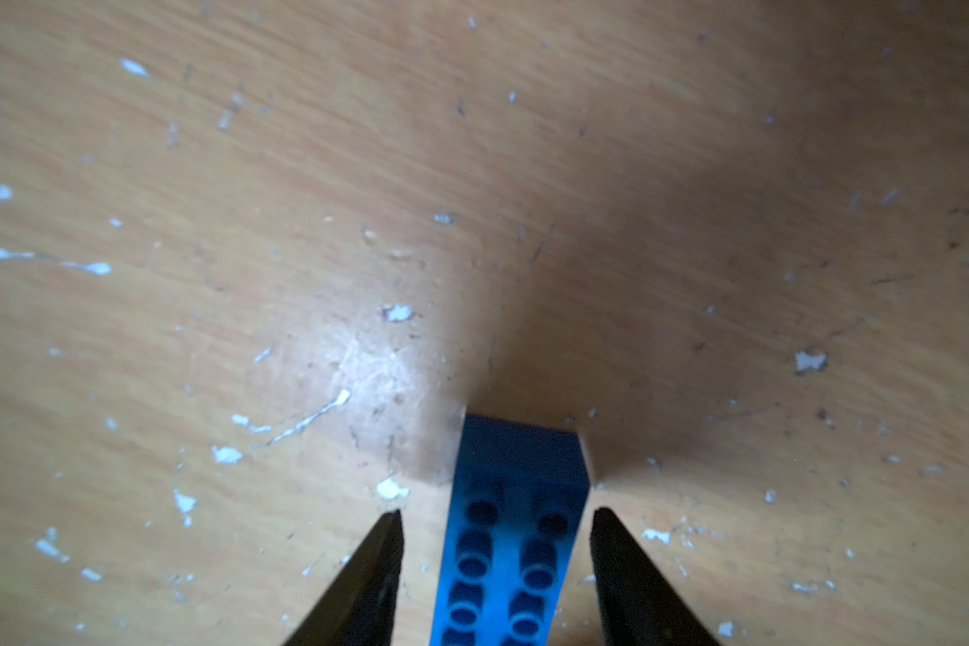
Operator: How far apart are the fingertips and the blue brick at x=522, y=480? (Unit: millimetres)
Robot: 23 mm.
